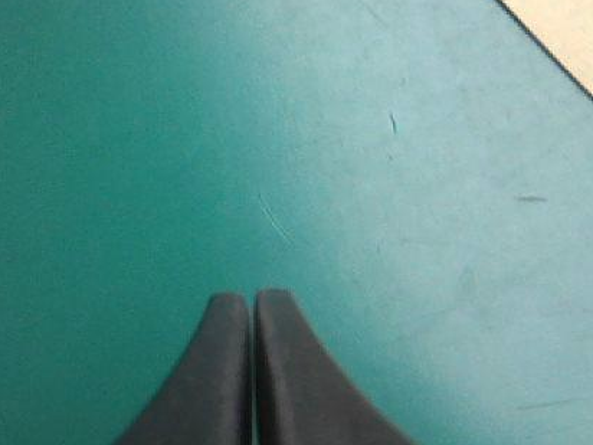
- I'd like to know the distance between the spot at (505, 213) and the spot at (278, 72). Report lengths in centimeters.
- It's about 9.5 cm.
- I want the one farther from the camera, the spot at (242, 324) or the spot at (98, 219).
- It's the spot at (98, 219).
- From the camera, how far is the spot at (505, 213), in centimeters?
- I'd say 24.4 cm.
